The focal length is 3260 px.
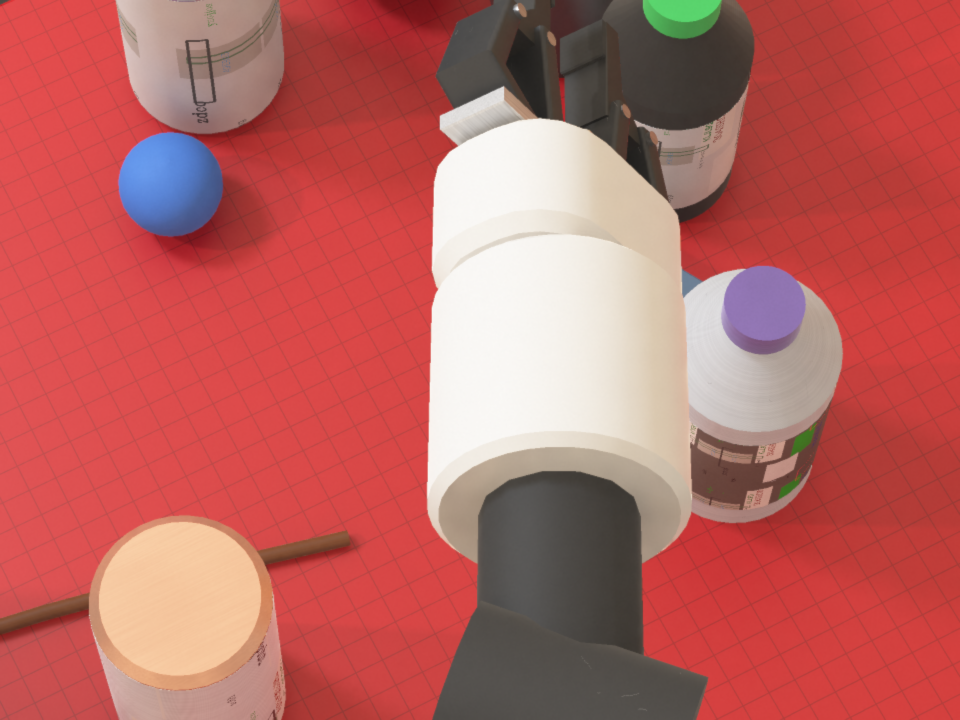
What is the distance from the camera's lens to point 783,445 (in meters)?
1.238

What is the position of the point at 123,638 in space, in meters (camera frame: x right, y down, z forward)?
(-0.127, 0.099, 1.159)

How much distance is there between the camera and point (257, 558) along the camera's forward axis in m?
1.175

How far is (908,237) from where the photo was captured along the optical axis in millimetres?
1361

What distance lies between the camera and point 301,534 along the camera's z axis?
51.38 inches

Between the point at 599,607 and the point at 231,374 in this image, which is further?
the point at 231,374

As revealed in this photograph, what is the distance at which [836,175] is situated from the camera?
137.2 centimetres

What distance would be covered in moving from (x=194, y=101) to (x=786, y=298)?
0.287 m

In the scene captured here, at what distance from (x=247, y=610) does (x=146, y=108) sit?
0.953 feet

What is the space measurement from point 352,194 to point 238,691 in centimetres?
26.6

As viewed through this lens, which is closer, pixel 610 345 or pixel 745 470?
pixel 610 345

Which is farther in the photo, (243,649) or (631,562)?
(243,649)

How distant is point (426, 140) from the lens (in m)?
1.375

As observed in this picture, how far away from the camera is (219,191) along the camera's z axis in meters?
1.336

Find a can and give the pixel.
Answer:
(187,624)

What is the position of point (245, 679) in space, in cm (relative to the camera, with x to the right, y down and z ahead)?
(-8.5, 11.5, 117.6)

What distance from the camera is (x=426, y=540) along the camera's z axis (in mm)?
1305

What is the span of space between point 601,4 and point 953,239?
182mm
